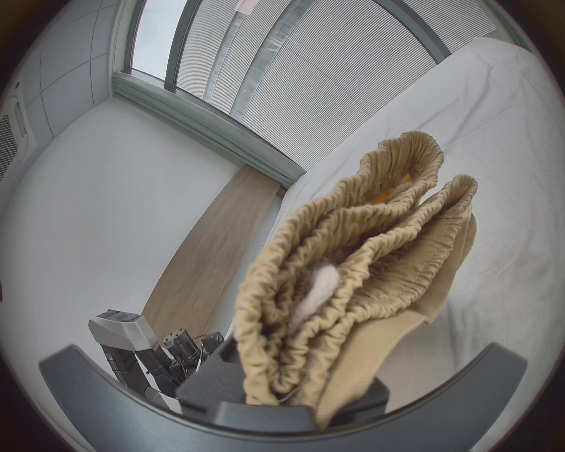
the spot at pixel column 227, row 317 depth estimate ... 32.0 inches
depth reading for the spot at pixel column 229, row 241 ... 39.4 inches
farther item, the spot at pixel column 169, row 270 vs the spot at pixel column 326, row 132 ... The spot at pixel column 326, row 132
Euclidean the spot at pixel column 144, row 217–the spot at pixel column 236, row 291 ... 31.0 inches
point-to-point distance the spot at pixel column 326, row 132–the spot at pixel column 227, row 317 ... 55.9 inches
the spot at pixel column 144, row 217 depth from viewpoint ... 31.4 inches
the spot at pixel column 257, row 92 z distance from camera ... 35.8 inches
